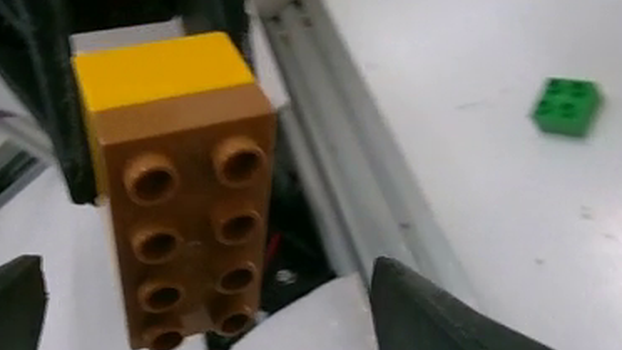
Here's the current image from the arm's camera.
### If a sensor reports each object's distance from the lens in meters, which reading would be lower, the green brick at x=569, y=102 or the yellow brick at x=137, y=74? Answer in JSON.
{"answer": "the yellow brick"}

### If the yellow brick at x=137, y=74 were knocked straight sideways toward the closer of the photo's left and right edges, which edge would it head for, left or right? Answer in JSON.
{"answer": "left"}

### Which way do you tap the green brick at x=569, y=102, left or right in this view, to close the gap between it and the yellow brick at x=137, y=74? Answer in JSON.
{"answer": "left"}

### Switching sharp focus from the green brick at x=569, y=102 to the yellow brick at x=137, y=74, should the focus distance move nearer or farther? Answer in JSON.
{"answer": "nearer"}

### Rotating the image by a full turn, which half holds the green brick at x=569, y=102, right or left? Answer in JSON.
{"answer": "right"}

